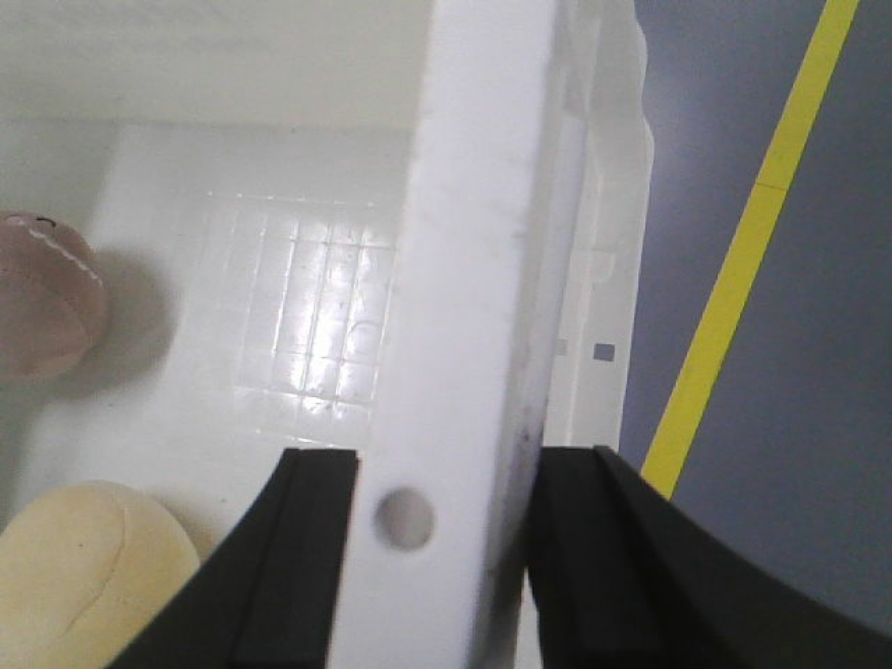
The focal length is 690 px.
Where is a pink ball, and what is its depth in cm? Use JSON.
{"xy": [53, 296], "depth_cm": 32.6}
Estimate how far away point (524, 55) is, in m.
0.08
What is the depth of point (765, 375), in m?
1.13
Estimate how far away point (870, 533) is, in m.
0.99
